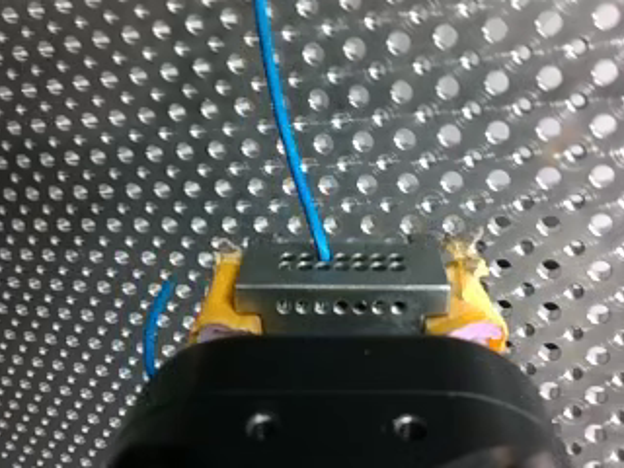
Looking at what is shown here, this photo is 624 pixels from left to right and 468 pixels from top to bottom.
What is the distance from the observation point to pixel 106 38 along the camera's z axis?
32.1 cm

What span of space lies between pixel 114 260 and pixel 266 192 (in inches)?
4.71

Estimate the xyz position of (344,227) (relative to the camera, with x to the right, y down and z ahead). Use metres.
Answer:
(0.016, -0.003, 0.287)

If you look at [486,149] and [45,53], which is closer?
[486,149]

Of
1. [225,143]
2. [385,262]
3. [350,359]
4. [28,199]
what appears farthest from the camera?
[28,199]

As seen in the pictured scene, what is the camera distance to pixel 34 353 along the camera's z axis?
420mm

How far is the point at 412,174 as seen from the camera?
26.3 cm

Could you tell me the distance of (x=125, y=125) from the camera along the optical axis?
0.328 m

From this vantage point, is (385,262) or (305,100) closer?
(385,262)

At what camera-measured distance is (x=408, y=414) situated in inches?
2.91

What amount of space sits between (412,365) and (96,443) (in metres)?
0.401

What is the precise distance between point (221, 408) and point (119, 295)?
1.021 feet

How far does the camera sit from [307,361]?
8.4 cm

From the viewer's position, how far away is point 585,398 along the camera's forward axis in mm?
259

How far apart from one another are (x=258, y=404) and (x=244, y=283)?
43mm

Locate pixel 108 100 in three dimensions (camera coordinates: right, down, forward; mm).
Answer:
(-110, -72, 328)

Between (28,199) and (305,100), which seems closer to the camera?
(305,100)

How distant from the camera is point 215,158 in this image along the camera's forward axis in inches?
12.15

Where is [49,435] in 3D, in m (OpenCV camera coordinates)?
(-0.193, 0.149, 0.442)

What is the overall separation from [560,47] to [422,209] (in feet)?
0.283

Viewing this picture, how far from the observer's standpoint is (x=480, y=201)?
9.97 inches

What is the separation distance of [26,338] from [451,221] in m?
0.315

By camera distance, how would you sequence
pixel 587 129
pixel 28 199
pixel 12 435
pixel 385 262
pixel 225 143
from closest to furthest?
pixel 385 262 → pixel 587 129 → pixel 225 143 → pixel 28 199 → pixel 12 435
